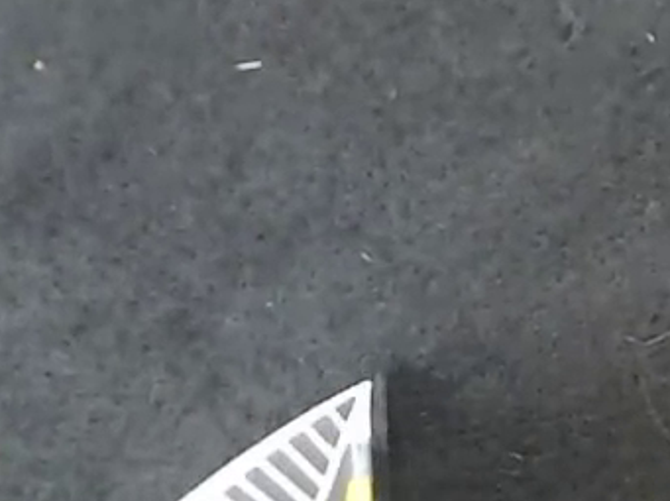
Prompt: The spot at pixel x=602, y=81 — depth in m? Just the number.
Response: 0.113

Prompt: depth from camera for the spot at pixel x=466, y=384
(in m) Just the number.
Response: 0.120

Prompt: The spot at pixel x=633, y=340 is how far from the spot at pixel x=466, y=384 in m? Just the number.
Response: 0.023

